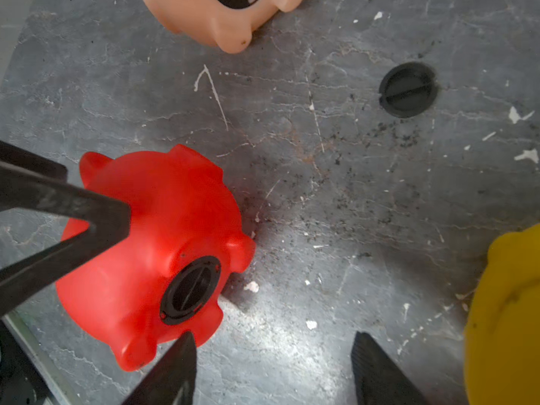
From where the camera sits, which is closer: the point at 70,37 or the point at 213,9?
the point at 213,9

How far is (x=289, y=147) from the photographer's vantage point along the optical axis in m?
0.20

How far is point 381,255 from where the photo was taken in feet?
0.57

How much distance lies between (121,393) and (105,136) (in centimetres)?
24.1

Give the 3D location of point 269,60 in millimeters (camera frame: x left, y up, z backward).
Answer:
(0, 114, -218)

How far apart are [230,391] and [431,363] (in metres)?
0.15

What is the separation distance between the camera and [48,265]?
0.309 feet

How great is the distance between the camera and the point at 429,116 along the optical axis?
169 mm

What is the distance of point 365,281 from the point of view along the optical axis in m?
0.17

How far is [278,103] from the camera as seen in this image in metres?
0.21

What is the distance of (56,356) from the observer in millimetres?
284

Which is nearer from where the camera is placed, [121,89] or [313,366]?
[313,366]

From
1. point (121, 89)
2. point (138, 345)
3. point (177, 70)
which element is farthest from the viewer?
point (121, 89)

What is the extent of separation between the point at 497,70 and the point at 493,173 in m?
0.06

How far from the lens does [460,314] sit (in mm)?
154

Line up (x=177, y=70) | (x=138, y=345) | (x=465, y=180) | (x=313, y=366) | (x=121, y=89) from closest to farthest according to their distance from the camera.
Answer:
(x=138, y=345) < (x=465, y=180) < (x=313, y=366) < (x=177, y=70) < (x=121, y=89)

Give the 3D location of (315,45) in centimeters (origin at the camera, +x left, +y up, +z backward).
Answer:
(-3.7, 11.9, -20.4)

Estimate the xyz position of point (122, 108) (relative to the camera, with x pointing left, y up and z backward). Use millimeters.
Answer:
(159, 95, -279)

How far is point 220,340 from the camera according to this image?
0.21 m

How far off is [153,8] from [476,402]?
28.2 cm

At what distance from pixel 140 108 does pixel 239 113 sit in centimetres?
11.8

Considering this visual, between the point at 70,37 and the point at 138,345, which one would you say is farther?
the point at 70,37

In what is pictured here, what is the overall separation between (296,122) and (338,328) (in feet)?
0.48
